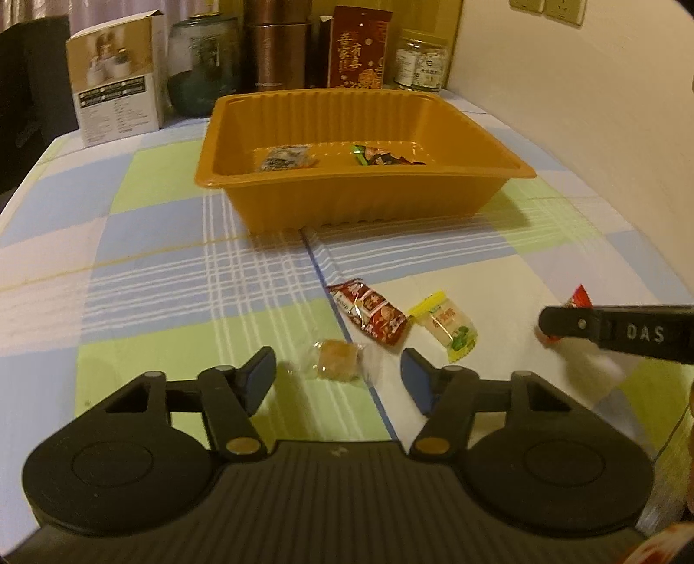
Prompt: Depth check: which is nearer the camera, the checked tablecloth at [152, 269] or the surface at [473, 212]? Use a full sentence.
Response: Comparing how far the checked tablecloth at [152, 269] and the surface at [473, 212] are from the camera, the nearer is the checked tablecloth at [152, 269].

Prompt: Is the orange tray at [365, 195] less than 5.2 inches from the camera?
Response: No.

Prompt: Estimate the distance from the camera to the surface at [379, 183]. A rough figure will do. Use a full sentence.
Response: As far as I can tell, the surface at [379, 183] is 9 inches from the camera.

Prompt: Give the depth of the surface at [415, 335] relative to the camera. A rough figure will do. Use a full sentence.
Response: Relative to the camera, the surface at [415, 335] sits at a depth of 8 inches.

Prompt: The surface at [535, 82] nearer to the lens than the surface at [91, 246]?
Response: No.

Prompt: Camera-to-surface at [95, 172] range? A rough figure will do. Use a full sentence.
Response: From the lens, the surface at [95, 172] is about 12 inches away.

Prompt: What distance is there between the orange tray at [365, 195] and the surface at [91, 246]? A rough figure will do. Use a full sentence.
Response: Taking depth into account, the orange tray at [365, 195] and the surface at [91, 246] are 9 inches apart.

